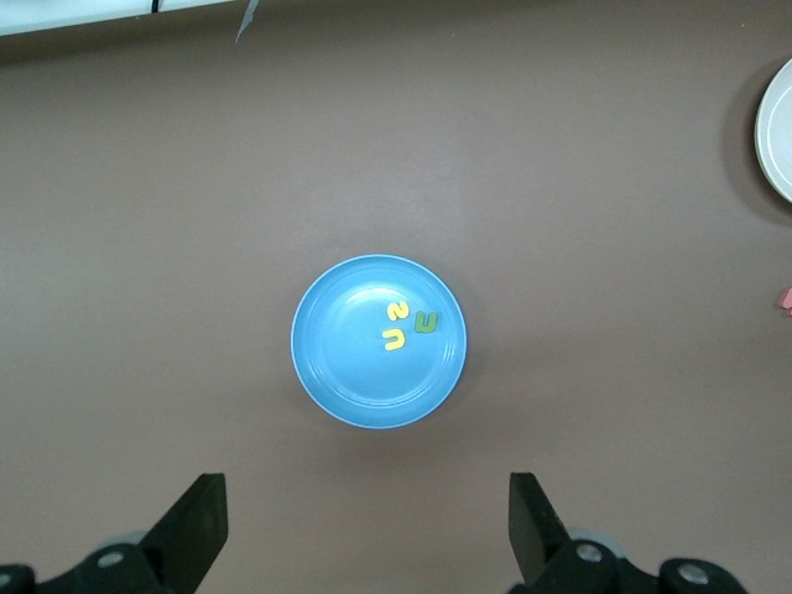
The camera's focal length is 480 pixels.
Prompt: Check whether the width of the blue plate is under 330 millimeters.
Response: yes

